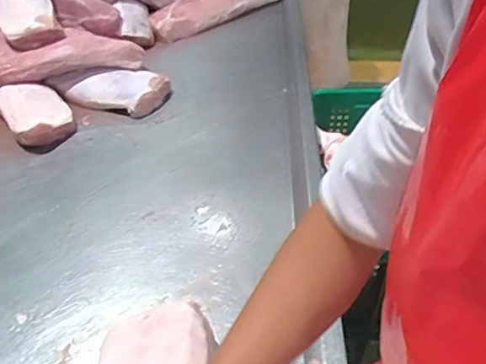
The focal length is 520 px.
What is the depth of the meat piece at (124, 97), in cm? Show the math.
Edges: (78, 81), (167, 101)
True size ≈ 20.5 cm
Apparent size = sqrt((167 - 78)^2 + (101 - 81)^2) = 91 px
Depth = focal length * true size / apparent size = 520 * 20.5 / 91 = 117.1 cm
